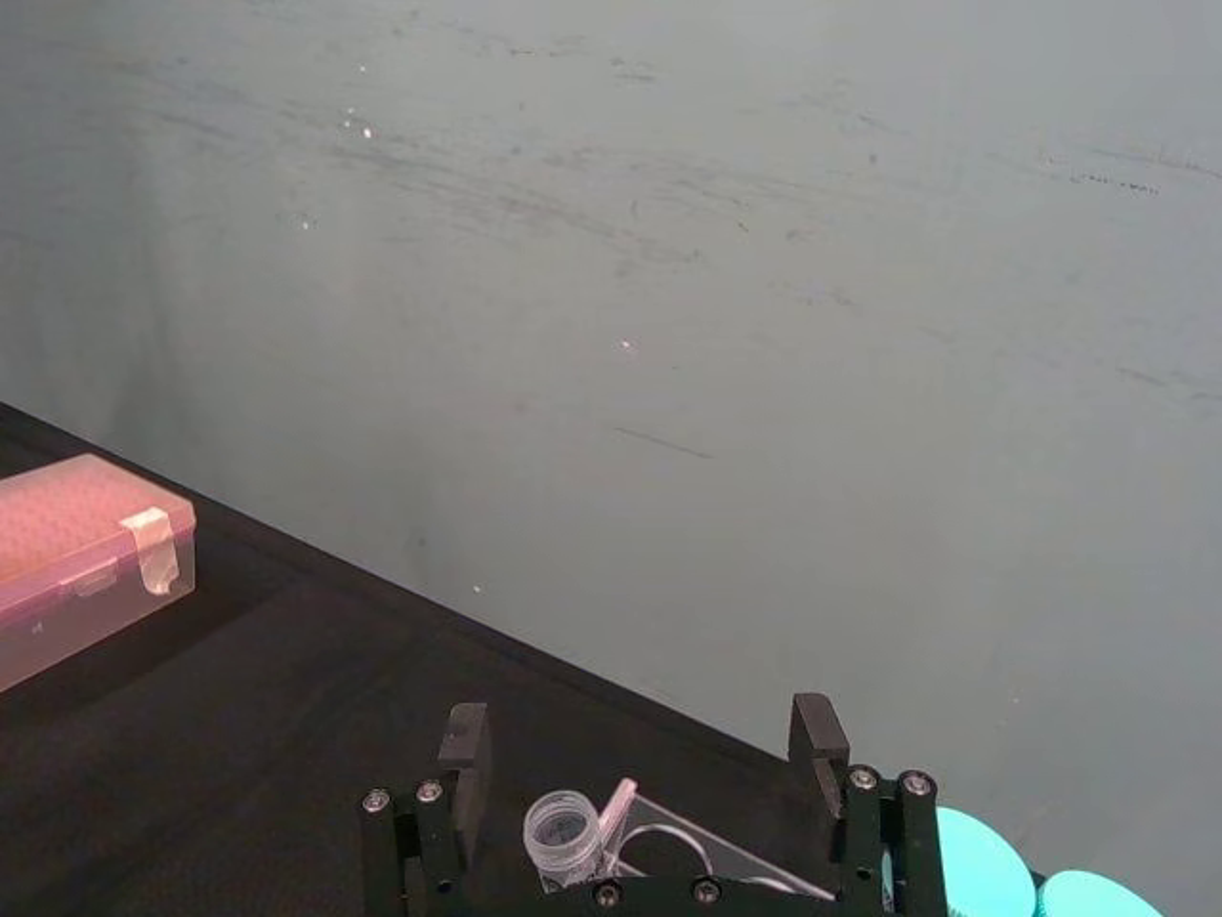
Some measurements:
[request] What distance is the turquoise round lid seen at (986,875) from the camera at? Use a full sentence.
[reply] From the lens, the turquoise round lid seen at (986,875) is about 0.182 m away.
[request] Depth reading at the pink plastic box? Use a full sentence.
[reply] In camera coordinates, the pink plastic box has a depth of 0.341 m.
